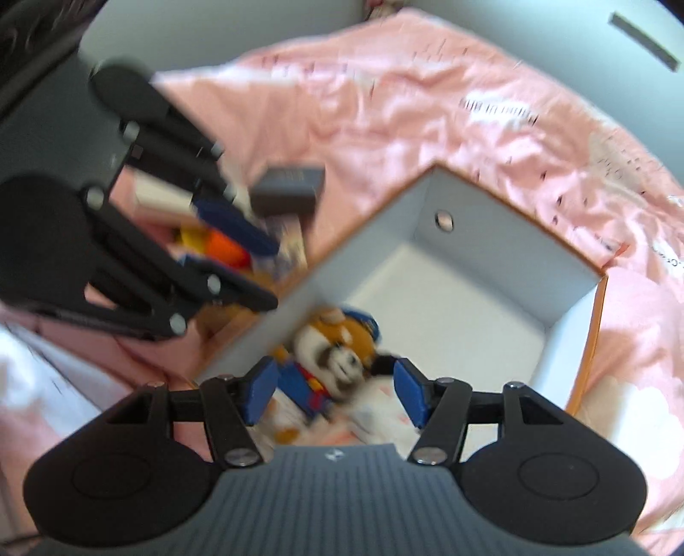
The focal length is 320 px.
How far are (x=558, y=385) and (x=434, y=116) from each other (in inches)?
19.07

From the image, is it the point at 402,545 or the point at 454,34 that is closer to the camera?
the point at 402,545

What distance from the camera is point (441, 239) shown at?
361 millimetres

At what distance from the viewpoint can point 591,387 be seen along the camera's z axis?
22.1 cm

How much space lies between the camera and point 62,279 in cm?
7.7

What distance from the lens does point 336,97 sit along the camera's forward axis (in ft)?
1.487

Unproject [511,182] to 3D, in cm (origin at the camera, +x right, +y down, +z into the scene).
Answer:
(28.4, -17.1, 44.5)

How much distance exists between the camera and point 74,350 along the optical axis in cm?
20.8

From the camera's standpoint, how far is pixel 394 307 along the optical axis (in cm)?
33.7

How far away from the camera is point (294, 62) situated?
0.587m

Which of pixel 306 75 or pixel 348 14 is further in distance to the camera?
pixel 348 14

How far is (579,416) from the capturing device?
0.683ft

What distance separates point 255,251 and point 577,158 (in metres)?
0.707

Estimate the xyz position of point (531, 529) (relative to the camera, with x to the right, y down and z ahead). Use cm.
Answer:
(3.0, 3.7, 3.2)

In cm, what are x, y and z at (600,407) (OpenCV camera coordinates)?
(23.5, 10.6, 19.8)

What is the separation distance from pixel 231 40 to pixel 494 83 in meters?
1.321

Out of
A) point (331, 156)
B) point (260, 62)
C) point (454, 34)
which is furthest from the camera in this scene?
point (454, 34)

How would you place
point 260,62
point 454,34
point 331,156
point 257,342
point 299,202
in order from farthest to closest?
1. point 454,34
2. point 260,62
3. point 331,156
4. point 299,202
5. point 257,342

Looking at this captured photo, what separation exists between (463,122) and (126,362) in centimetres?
66.1

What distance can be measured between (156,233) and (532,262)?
1.337ft

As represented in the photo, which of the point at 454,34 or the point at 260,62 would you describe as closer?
the point at 260,62

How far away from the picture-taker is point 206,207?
0.153 meters

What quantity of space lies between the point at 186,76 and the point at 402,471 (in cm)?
49.3
